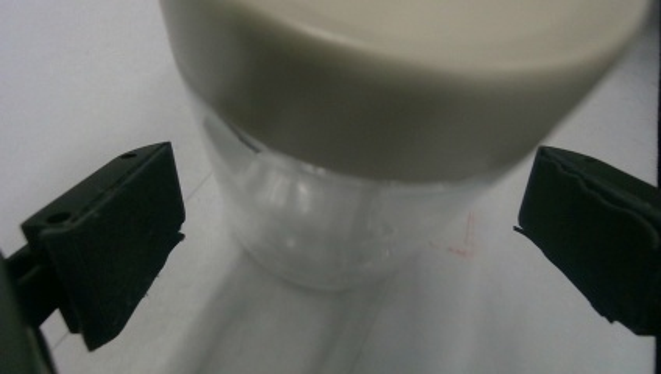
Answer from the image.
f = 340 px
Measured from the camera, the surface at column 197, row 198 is 14.7 cm away.
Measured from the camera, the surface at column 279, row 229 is 14.1 cm away.
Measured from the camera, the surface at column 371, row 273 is 14.0 cm away.
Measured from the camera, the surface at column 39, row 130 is 15.3 cm away.
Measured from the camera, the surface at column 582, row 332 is 13.9 cm away.
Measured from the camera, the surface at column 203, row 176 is 15.1 cm away.
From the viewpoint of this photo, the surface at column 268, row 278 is 13.4 cm away.
